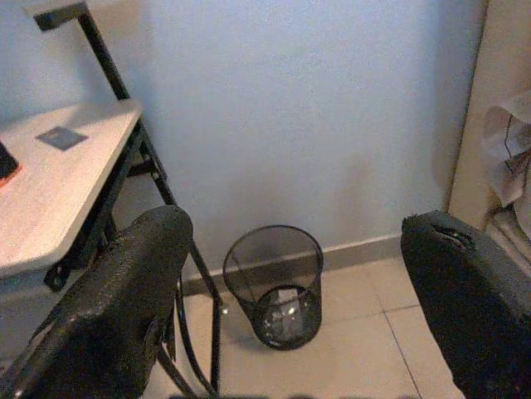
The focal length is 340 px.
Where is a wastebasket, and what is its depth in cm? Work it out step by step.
Pixel: (280, 307)
Endpoints: (273, 225), (273, 347)
Size in the image = 347 − 225 = 122 px
Actual size ≈ 33.3 cm
Distance from the camera = focal length × actual size / size in the image = 340 × 33.3 / 122 = 92.8 cm
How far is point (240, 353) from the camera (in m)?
0.937
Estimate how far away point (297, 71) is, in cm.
72.3
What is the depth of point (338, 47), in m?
0.703
